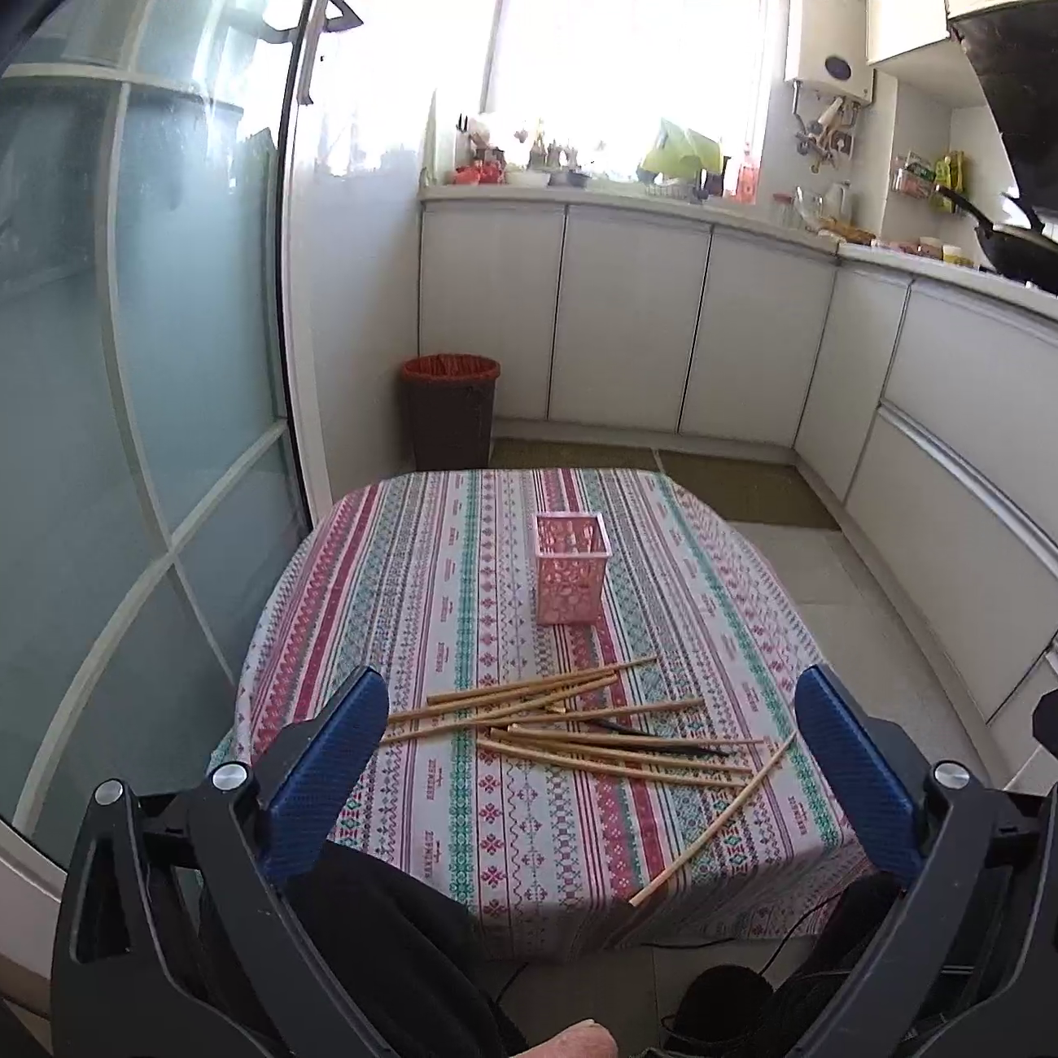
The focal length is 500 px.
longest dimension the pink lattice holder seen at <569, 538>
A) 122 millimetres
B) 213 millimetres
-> A
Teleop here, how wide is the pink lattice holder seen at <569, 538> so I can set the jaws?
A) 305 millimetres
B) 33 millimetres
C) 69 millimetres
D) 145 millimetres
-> C
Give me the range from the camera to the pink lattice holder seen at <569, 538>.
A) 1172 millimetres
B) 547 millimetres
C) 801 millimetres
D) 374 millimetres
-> B
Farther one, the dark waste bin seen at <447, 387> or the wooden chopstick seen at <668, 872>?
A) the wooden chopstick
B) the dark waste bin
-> B
